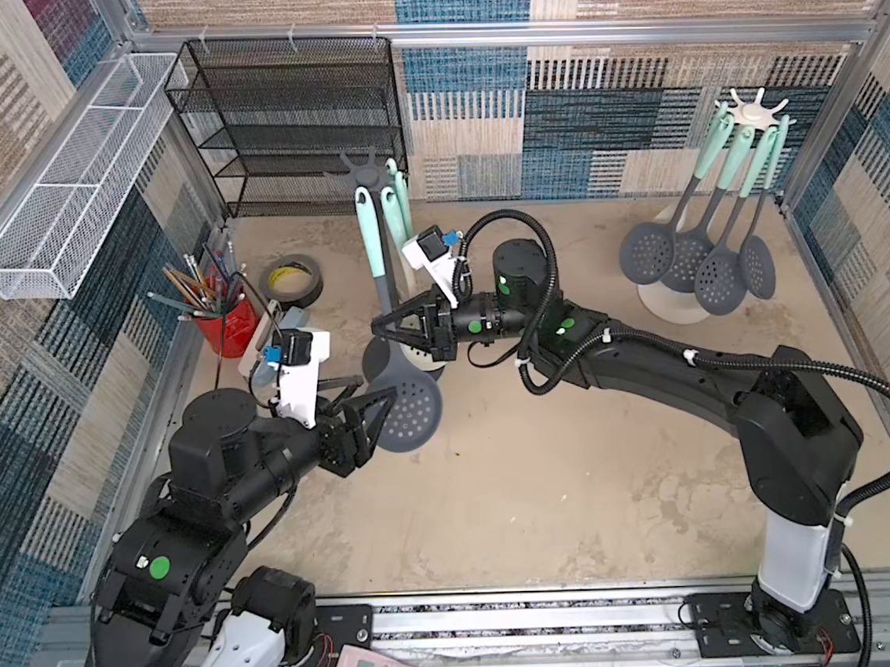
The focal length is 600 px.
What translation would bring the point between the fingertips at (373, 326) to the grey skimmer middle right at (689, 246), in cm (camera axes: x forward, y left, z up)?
23.6, -46.5, 10.2
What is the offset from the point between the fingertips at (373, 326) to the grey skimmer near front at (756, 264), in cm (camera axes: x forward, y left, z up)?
23.3, -57.3, 7.3
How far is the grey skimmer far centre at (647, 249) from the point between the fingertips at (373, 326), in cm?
48.4
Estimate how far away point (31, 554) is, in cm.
74.8
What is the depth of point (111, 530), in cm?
88.5
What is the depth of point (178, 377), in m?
1.015
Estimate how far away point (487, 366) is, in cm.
74.6
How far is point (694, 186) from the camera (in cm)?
84.2
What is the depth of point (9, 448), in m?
0.715
